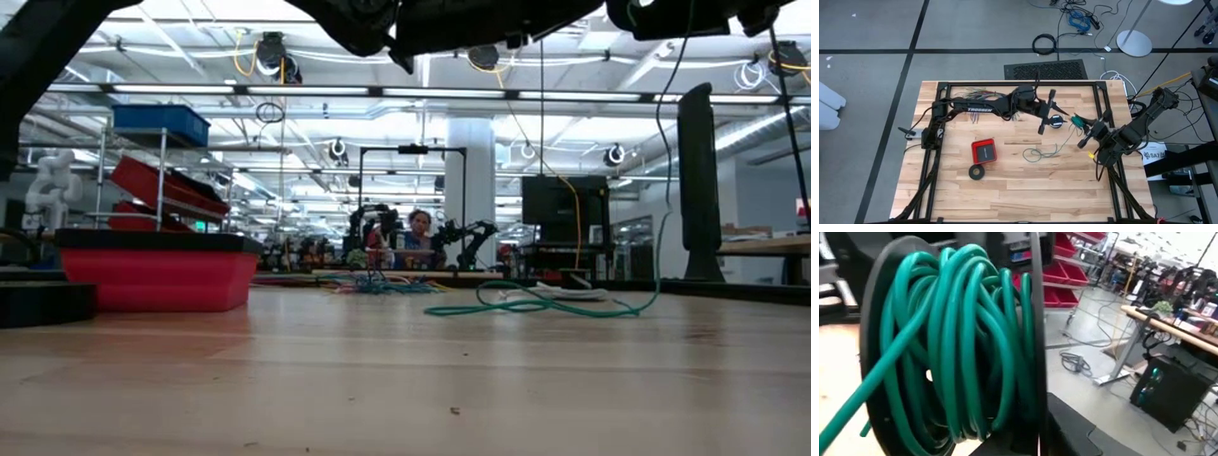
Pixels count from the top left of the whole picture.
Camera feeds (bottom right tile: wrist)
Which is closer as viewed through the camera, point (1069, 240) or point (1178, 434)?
point (1178, 434)

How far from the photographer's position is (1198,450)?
2.035 metres

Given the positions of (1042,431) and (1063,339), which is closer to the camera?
(1042,431)

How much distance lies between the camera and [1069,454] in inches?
2.57

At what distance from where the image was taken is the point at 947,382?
0.084 metres

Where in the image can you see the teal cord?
(956, 347)

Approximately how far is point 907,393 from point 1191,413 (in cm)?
258.2

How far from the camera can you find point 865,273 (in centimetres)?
14.7

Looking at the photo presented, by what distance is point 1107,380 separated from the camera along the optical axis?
265.0 cm

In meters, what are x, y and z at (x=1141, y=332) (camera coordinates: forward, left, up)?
(2.453, -1.122, 0.100)

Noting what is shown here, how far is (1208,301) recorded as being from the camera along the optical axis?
2180 mm

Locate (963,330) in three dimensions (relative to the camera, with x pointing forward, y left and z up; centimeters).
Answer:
(8.3, 1.7, 0.4)

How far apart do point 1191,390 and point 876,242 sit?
246.8 centimetres

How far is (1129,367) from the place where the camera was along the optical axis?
304.9cm

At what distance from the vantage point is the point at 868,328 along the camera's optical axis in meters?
0.084

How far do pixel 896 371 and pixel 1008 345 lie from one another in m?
0.038

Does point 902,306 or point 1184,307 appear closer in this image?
point 902,306
